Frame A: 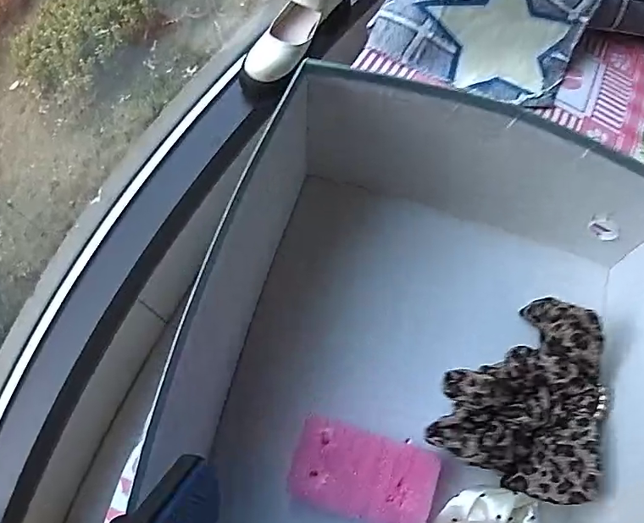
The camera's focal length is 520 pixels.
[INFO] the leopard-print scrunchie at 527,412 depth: 23.7cm
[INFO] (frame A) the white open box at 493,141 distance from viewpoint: 23.8cm
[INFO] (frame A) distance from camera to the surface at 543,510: 23.2cm
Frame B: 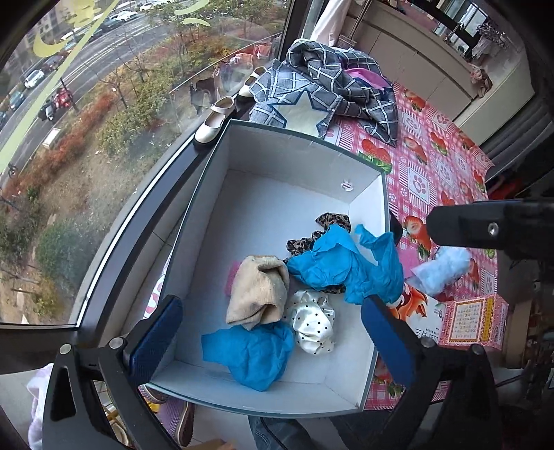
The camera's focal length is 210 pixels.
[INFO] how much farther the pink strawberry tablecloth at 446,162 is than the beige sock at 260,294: 26.9cm
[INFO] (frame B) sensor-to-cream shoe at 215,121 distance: 71.2cm
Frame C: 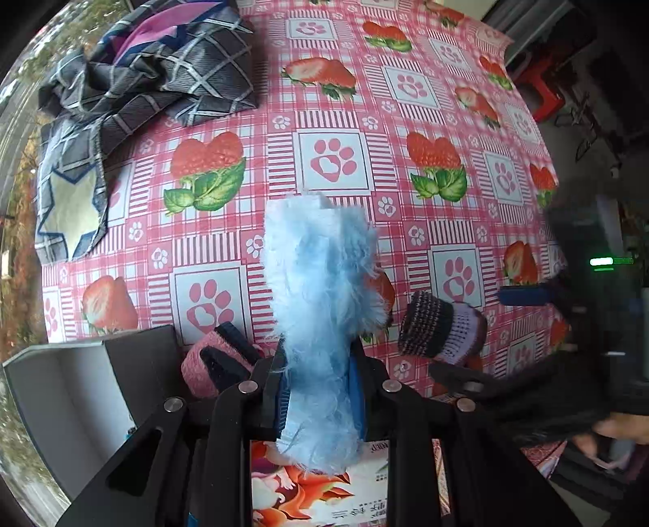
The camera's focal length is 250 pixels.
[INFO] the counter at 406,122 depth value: 23.3cm
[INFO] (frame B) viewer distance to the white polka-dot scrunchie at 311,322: 20.6cm
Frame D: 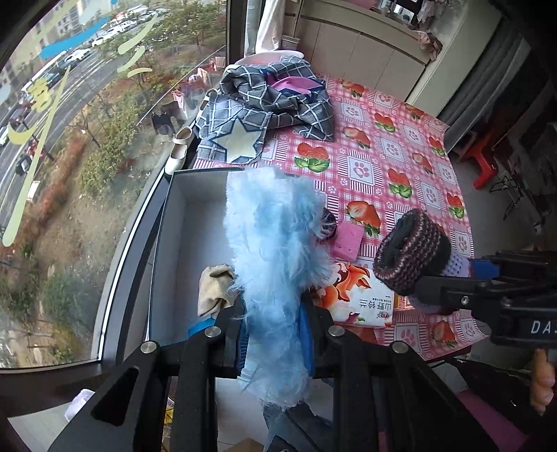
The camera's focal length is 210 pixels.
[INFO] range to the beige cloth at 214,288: 26.4cm
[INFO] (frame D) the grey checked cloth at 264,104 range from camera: 43.1cm
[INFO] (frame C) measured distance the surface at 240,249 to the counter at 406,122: 22.8cm
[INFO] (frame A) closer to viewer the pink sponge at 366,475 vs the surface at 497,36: the pink sponge at 366,475
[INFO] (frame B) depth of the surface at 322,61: 33.2cm
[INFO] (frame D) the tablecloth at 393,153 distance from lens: 51.8cm
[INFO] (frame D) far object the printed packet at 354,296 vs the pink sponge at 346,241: the pink sponge
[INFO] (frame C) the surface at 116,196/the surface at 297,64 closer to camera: the surface at 116,196
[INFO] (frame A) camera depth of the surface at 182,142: 77.6cm
